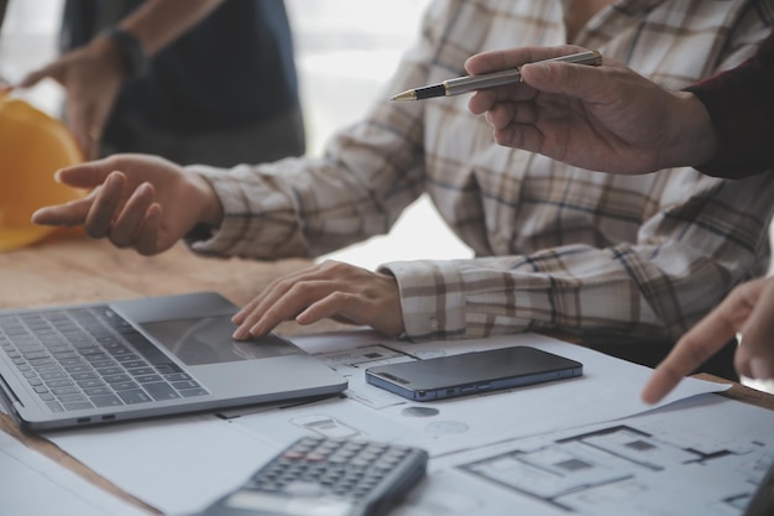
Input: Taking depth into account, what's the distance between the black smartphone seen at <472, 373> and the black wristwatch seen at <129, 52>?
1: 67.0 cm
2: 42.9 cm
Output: 1
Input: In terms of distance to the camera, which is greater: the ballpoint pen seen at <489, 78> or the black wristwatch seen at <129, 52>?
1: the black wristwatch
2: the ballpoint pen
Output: 1
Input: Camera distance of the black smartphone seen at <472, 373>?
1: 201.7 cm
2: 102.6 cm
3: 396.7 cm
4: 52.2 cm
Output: 2
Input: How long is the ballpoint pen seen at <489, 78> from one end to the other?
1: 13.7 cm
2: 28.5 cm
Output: 1
